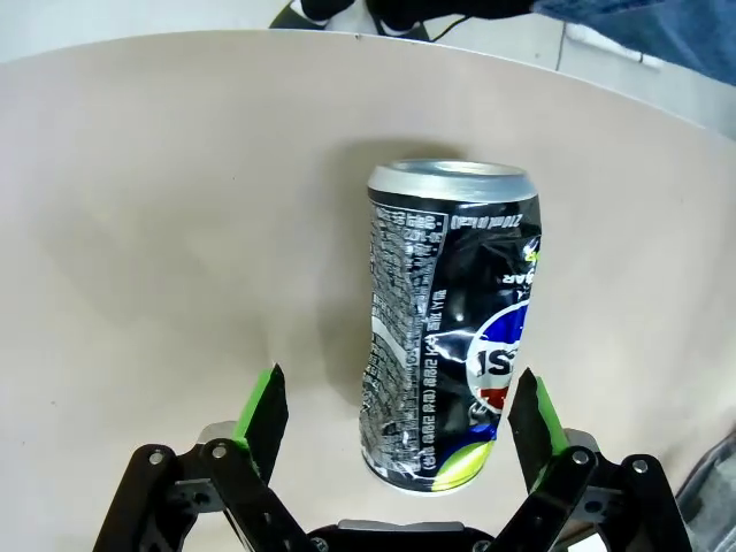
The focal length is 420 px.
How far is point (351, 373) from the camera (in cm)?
17.0
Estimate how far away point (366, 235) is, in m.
0.150
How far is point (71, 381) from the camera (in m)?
0.138
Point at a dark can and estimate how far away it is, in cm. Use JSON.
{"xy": [444, 332], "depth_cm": 12.2}
